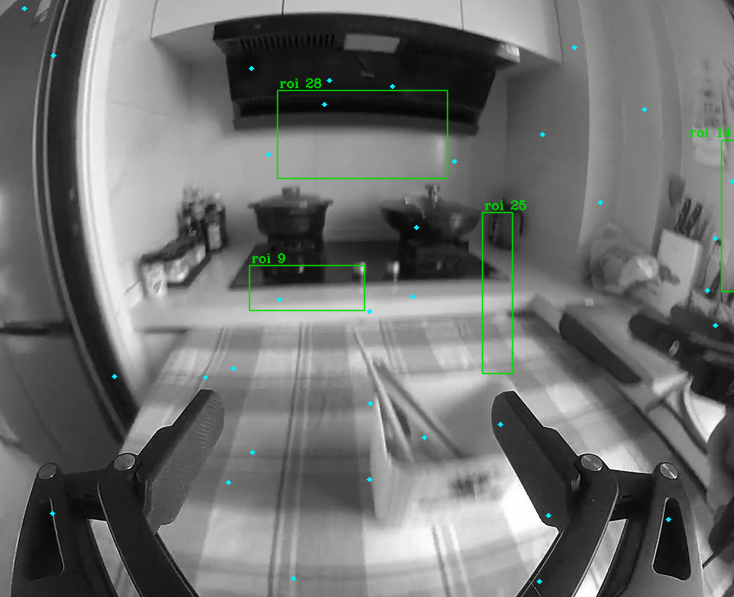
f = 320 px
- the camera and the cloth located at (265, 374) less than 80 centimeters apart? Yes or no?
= Yes
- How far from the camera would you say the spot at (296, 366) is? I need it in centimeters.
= 56.8
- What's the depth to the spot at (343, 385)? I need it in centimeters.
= 52.6
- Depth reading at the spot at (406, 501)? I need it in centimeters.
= 25.7
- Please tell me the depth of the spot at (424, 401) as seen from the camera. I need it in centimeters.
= 35.2
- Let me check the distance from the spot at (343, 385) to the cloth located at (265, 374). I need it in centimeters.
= 14.2
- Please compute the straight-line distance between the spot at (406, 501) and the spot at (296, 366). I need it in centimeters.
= 35.8
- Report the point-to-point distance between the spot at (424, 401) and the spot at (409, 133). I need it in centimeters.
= 106.0
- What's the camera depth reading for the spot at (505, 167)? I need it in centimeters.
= 118.4
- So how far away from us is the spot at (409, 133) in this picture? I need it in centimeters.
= 110.1
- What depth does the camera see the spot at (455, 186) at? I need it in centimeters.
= 120.5
